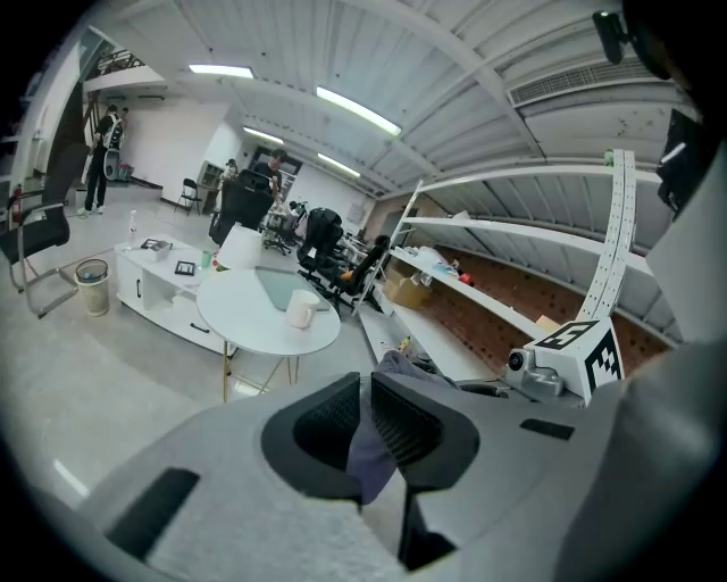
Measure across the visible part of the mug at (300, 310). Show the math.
Actual size ≈ 10.6 cm
Edges: (296, 326), (307, 291)
Size in the image = √((307 − 296)² + (326 − 291)²) = 37 px
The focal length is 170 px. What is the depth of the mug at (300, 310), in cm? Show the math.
Distance = focal length × actual size / size in the image = 170 × 10.6 / 37 = 48.7 cm
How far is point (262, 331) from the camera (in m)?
0.404
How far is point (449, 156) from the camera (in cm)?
222.3
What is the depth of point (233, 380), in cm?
77.6
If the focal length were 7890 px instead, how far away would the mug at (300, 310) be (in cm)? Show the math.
Distance = focal length × actual size / size in the image = 7890 × 10.6 / 37 = 2260.4 cm
